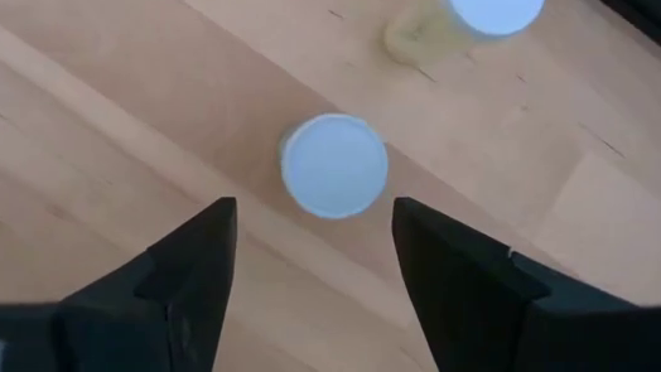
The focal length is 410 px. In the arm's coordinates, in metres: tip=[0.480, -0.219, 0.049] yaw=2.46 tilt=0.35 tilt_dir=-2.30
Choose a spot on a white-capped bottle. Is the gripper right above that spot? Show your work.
White-capped bottle: pixel (333, 165)
Where the gripper would land: (324, 214)
Gap right in the picture: about 0.001 m
Gap up in the picture: about 0.013 m
Picture right, in the arm's axes = (cos(yaw), sin(yaw)) = (cos(2.46), sin(2.46)) = (-0.777, 0.630)
Picture up, in the arm's axes = (-sin(yaw), cos(yaw)) = (-0.630, -0.777)
Move = gap right * picture right + gap up * picture up = 0.001 * (-0.777, 0.630) + 0.013 * (-0.630, -0.777) = (-0.009, -0.009) m
Goal = tip + move = (0.480, -0.219) + (-0.009, -0.009) = (0.471, -0.228) m
Length of the move = sqrt((-0.009)^2 + (-0.009)^2) = 0.013 m
Lined up (within 0.02 m)? 0.013 < 0.02, so yes
